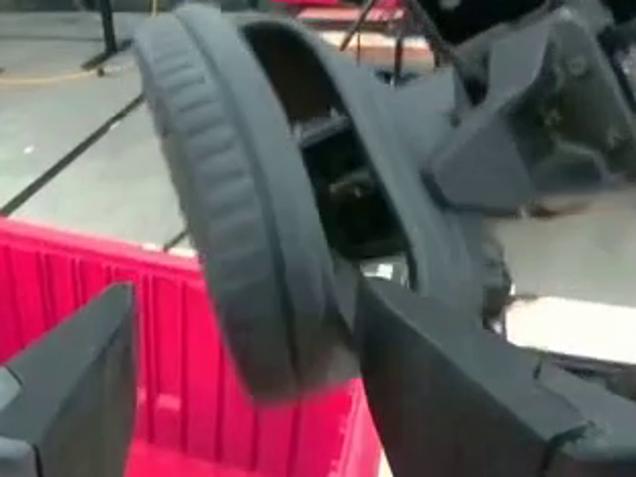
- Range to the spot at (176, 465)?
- 58.5 cm
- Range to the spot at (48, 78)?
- 401.6 cm
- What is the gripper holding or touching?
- Apparently a dark grey part with a rounded, ridged edge
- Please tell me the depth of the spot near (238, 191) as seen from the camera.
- 13.3 cm
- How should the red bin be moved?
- Grip it by its rim and keep it level so nothing inside spills.
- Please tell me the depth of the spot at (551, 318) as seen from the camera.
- 80.0 cm
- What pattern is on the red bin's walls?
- Vertical ribs
